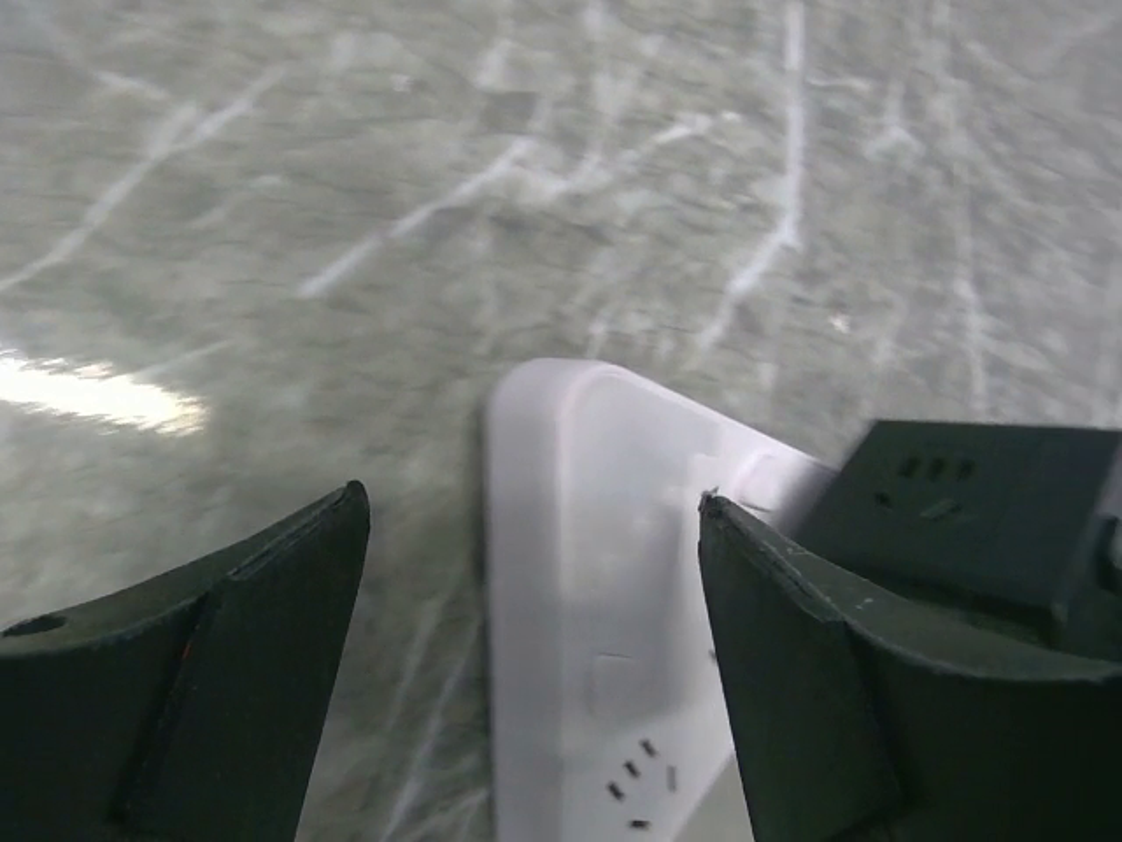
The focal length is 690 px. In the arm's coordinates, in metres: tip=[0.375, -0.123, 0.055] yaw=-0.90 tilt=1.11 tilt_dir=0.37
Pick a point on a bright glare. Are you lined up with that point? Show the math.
Bright glare: at (97, 390)
Where the gripper would land if it went straight down: (521, 507)
Gap right in the image ≈ -0.085 m
Gap up in the image ≈ 0.024 m
Image right, in the arm's axes = (cos(yaw), sin(yaw)) = (cos(-0.90), sin(-0.90)) = (0.622, -0.783)
Image up, in the arm's axes = (-sin(yaw), cos(yaw)) = (0.783, 0.622)
Move = gap right · image right + gap up · image up = -0.085 · (0.622, -0.783) + 0.024 · (0.783, 0.622) = (-0.034, 0.081) m
Goal = tip + move = (0.375, -0.123) + (-0.034, 0.081) = (0.341, -0.042) m
Length of the move = √((-0.034)² + 0.081²) = 0.088 m
Lined up (within 0.02 m)? 0.088 ≥ 0.02, so no
